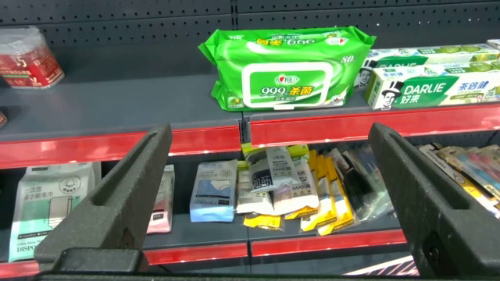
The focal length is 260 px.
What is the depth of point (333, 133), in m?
0.32
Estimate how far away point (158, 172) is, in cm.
11.1
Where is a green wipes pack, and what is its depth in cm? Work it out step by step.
Pixel: (289, 69)
Opposite edges: (218, 70), (359, 67)
Apparent size = √((359 − 218)² + (70 − 67)²) = 141 px
Actual size ≈ 15.3 cm
Depth = focal length × actual size / apparent size = 260 × 15.3 / 141 = 28.2 cm
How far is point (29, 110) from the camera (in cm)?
37.8
